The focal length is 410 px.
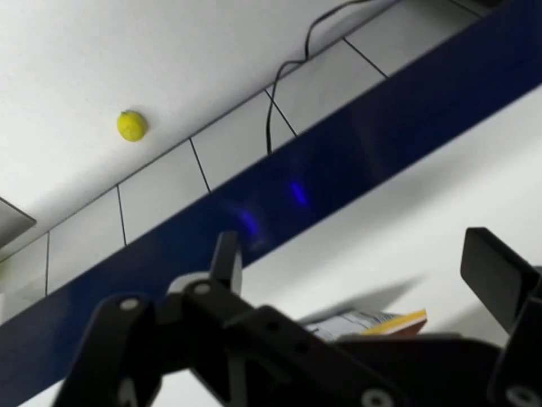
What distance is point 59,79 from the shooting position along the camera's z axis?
2.498 feet

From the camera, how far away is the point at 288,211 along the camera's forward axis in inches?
9.88

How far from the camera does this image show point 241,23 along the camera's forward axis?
31.68 inches

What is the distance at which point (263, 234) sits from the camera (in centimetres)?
24.9

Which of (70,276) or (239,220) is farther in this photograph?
(70,276)

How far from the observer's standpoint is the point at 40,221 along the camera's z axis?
0.959m

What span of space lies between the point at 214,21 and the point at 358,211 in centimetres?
66.3

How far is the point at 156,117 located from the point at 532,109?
0.766 meters

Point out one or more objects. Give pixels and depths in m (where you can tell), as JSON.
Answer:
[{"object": "cabinet shelf", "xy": [451, 186], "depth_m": 0.264}, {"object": "pack", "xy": [346, 324]}]

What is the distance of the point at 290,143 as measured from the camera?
10.91 inches

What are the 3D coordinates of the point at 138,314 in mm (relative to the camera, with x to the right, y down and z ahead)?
(-33, 27, 103)

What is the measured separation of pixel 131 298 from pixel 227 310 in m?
0.027

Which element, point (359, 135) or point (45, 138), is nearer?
point (359, 135)

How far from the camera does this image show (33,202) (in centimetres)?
91.7

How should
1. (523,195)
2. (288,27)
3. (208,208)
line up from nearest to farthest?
(208,208)
(523,195)
(288,27)

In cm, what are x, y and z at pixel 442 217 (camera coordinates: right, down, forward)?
(12.1, 1.0, 28.9)

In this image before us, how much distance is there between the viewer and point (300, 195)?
25.3cm

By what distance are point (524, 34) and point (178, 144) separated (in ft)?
2.587
